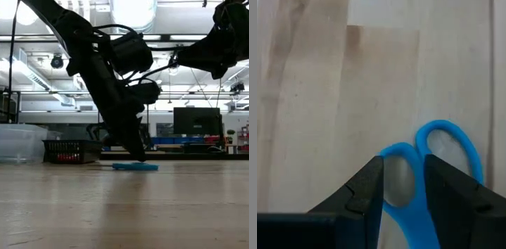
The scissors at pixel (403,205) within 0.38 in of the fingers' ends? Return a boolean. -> false
